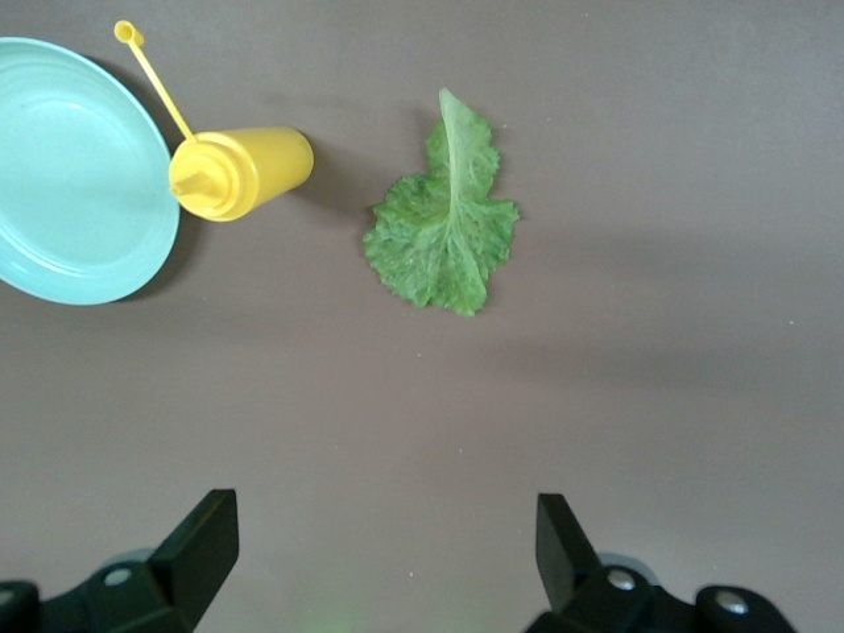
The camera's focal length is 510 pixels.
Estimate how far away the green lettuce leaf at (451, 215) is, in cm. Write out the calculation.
Physical size ≈ 13.9 cm
Opposite edges: (405, 298), (491, 147)
Size in pixels = √((491 - 405)² + (298 - 147)²) = 174 px
Depth = focal length · physical size / size in pixels = 510 · 13.9 / 174 = 40.7 cm
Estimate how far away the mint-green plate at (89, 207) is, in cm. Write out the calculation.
Physical size ≈ 18.8 cm
Opposite edges: (89, 62), (89, 303)
Size in pixels = 303 - 62 = 241 px
Depth = focal length · physical size / size in pixels = 510 · 18.8 / 241 = 39.8 cm
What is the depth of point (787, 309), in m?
0.435
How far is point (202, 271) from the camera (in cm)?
43.9
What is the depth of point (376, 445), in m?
0.498
